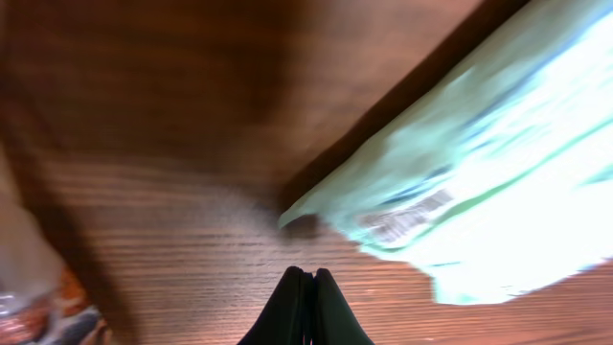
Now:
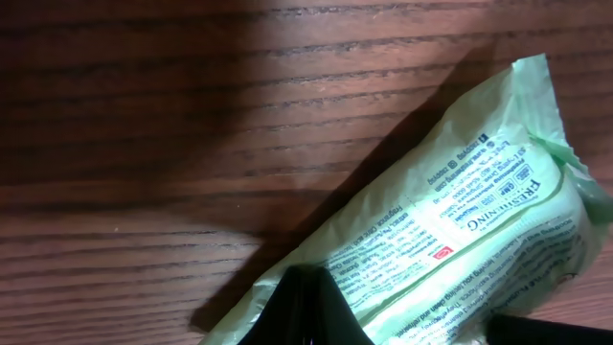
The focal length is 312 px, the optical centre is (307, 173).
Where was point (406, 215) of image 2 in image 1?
out of view
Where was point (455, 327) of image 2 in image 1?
out of view
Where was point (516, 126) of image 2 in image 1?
out of view
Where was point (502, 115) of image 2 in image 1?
out of view
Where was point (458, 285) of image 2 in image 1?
out of view
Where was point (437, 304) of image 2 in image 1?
out of view
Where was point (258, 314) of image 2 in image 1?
[392, 138]
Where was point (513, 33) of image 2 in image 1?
out of view
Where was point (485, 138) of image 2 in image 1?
out of view
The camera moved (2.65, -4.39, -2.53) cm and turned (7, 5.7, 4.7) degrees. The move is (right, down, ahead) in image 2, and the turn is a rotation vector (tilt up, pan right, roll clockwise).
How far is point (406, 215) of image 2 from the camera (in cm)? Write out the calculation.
Same point in image 1: out of view, so can't triangulate
Depth by eye ≈ 8.0 cm
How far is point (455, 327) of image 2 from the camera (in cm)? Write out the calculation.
Same point in image 1: out of view, so can't triangulate
Depth by eye ≈ 10.0 cm
